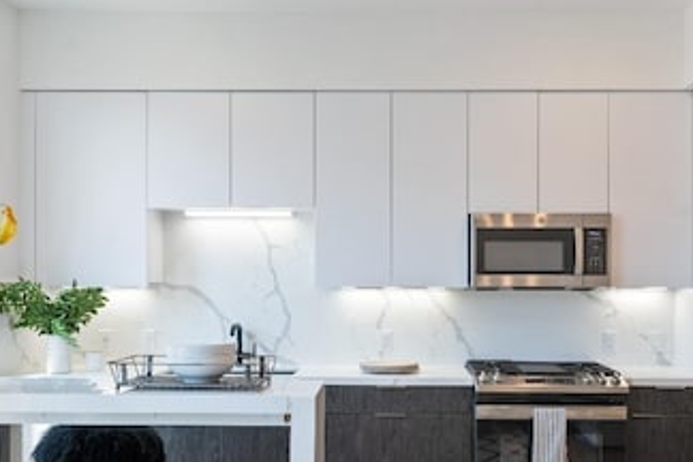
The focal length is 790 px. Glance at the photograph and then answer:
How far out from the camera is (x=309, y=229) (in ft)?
14.8

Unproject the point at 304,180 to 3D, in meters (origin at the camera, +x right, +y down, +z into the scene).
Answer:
(-0.21, -0.26, 4.23)

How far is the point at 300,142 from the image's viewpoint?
4.24m

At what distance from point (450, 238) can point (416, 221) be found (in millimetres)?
202

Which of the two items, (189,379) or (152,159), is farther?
(152,159)

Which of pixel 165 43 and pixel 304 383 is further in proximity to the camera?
pixel 165 43

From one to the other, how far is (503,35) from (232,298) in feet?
6.75

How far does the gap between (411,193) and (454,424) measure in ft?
4.01

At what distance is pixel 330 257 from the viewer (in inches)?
165

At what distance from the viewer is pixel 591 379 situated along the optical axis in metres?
3.76

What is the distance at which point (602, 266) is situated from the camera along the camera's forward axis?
403 centimetres

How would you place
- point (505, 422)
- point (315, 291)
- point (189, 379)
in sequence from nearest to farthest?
point (189, 379) < point (505, 422) < point (315, 291)

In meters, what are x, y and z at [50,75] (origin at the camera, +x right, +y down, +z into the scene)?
(-1.55, -0.80, 4.34)

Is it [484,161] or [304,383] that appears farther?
[484,161]

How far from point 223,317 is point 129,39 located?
156 cm

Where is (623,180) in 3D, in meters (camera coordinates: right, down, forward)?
(1.46, -0.26, 4.11)

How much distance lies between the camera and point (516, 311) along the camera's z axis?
4.39 meters

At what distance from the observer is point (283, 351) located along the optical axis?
4461 mm

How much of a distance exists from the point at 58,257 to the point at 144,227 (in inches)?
18.8

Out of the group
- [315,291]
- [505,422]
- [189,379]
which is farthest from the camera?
[315,291]

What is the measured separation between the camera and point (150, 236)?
430 centimetres

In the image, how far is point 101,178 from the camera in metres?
4.29

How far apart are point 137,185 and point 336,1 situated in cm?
140
